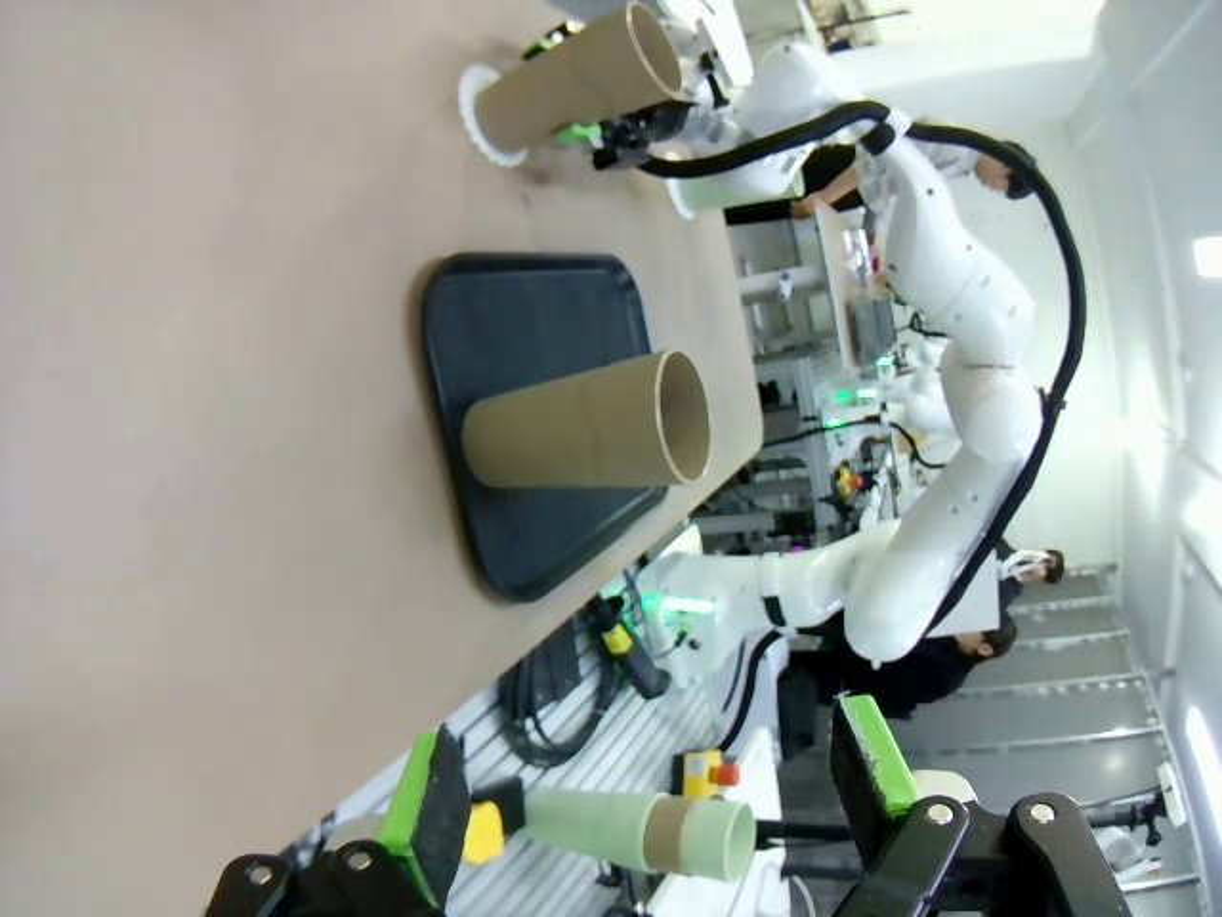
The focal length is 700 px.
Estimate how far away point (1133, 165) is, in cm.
296.4
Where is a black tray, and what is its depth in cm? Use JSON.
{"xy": [510, 319], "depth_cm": 54.4}
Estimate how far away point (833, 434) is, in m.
2.212
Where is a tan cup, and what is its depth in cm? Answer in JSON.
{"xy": [621, 425], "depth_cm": 40.6}
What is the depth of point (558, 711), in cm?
80.2
